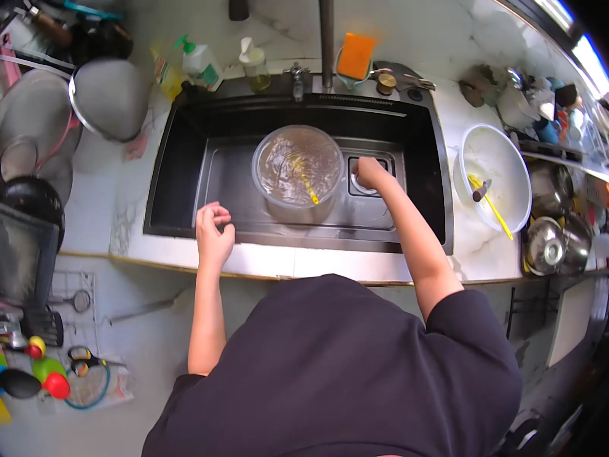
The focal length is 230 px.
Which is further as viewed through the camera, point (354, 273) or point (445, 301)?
point (354, 273)

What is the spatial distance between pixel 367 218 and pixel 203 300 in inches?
21.92

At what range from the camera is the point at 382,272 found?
45.8 cm

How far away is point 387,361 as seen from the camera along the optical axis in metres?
0.168

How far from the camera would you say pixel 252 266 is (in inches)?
18.12

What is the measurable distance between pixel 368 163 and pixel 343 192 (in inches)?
10.48

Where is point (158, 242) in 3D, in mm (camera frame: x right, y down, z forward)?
(-355, 33, 490)

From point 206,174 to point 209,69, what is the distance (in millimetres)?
381

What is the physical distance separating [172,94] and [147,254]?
490mm

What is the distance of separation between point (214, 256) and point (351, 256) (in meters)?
0.264

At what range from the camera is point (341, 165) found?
0.609 m

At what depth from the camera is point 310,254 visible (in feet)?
1.522

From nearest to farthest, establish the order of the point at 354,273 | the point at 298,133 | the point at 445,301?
the point at 445,301, the point at 354,273, the point at 298,133

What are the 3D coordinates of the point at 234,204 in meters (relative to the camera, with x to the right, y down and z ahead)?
(-0.229, -0.081, 0.749)

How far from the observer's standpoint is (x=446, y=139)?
1.612ft

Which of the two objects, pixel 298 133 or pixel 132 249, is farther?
pixel 298 133

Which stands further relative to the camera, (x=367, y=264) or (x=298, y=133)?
(x=298, y=133)

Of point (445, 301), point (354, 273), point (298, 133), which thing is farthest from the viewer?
point (298, 133)

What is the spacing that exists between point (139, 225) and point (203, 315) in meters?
0.344

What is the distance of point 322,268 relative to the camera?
1.511 ft

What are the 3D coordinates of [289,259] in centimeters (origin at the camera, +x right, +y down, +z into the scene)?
(-2.9, 6.2, 46.3)

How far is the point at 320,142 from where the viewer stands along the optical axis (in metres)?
0.618

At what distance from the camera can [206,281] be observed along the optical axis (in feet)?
1.151
